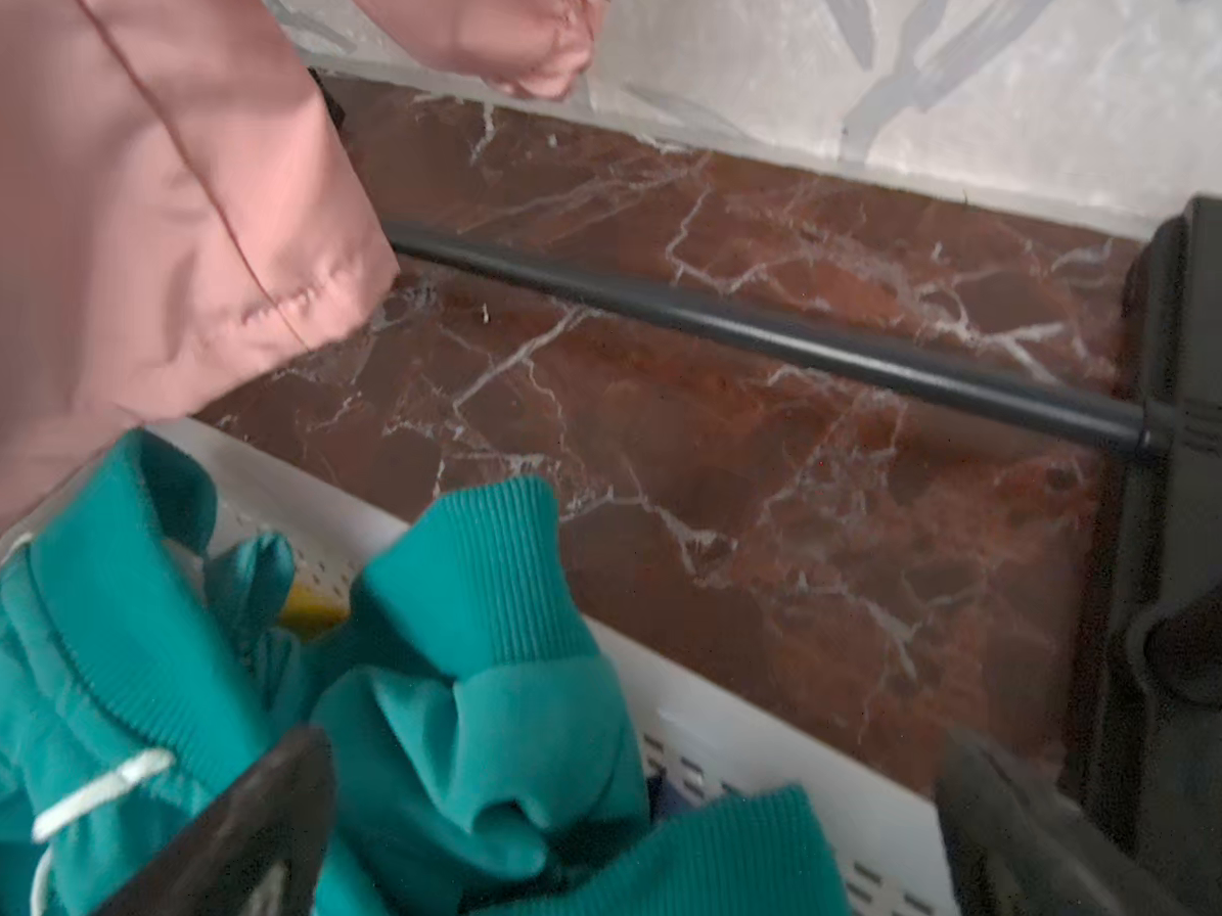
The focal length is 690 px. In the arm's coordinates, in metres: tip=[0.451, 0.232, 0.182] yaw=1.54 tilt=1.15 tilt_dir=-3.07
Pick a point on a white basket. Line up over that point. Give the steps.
White basket: at (784, 767)
Where the gripper would land: (686, 813)
Offset right in the picture ≈ 0.020 m
Offset up in the picture ≈ 0.010 m
Picture right, in the arm's axes = (cos(yaw), sin(yaw)) = (cos(1.54), sin(1.54)) = (0.031, 1.000)
Picture up, in the arm's axes = (-sin(yaw), cos(yaw)) = (-1.000, 0.031)
Move = offset right × picture right + offset up × picture up = 0.020 × (0.031, 1.000) + 0.010 × (-1.000, 0.031) = (-0.009, 0.020) m
New position = tip + move = (0.451, 0.232) + (-0.009, 0.020) = (0.442, 0.252) m
Distance to move = √((-0.009)² + 0.020²) = 0.022 m
Already lined up (within 0.02 m)? 0.022 ≥ 0.02, so no
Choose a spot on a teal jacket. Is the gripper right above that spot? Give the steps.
Teal jacket: at (413, 702)
Where the gripper would land: (686, 813)
Offset right in the picture ≈ -0.058 m
Offset up in the picture ≈ 0.019 m
Picture right, in the arm's axes = (cos(yaw), sin(yaw)) = (cos(1.54), sin(1.54)) = (0.031, 1.000)
Picture up, in the arm's axes = (-sin(yaw), cos(yaw)) = (-1.000, 0.031)
Move = offset right × picture right + offset up × picture up = -0.058 × (0.031, 1.000) + 0.019 × (-1.000, 0.031) = (-0.021, -0.057) m
New position = tip + move = (0.451, 0.232) + (-0.021, -0.057) = (0.430, 0.175) m
Distance to move = √((-0.021)² + (-0.057)²) = 0.061 m
Lined up (within 0.02 m)? 0.061 ≥ 0.02, so no
